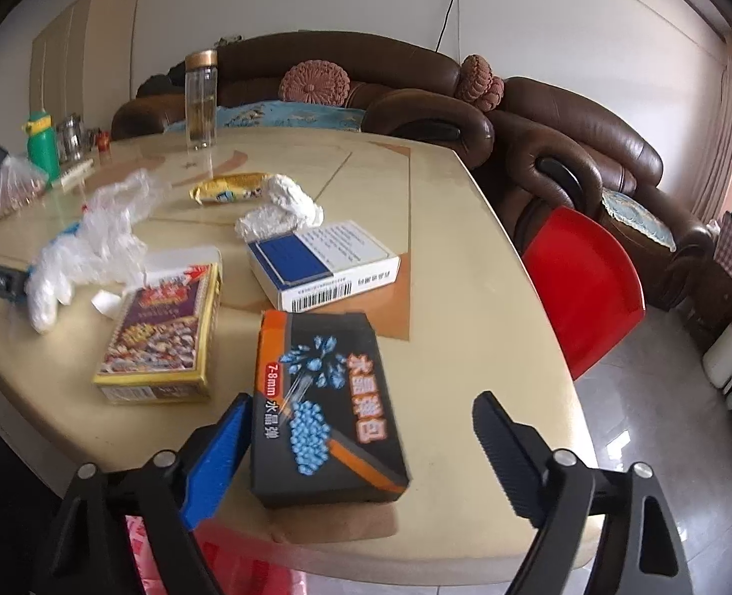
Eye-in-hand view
Q: Guess how far the point at (254, 554) is from the lens. [m]
A: about 0.079 m
Q: Guess how far the point at (457, 309) is from the lens. [m]
A: about 0.202 m
Q: Guess how far the blue-white box at (323, 266) is from the lens. [m]
A: about 0.182 m
Q: Guess how far the red chair at (584, 286) is from the lens. [m]
A: about 0.355 m
Q: Guess how far the yellow box at (163, 336) is from the lens. [m]
A: about 0.123 m
Q: Guess how far the point at (450, 221) is from the lens. [m]
A: about 0.315 m
